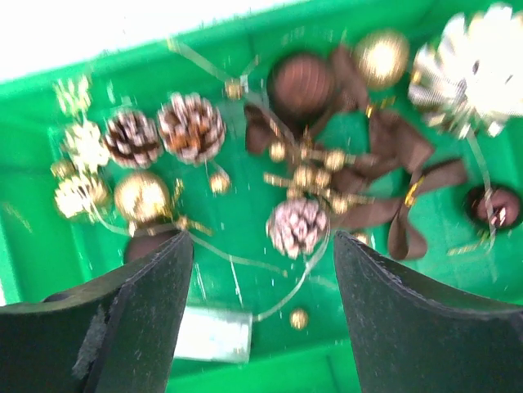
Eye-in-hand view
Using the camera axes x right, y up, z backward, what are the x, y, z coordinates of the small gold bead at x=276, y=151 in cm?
0.8, 3.3, -21.9
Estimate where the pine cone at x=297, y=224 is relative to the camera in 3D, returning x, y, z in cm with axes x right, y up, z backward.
2.2, -1.7, -21.5
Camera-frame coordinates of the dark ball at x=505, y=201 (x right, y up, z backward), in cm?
16.0, -0.1, -21.1
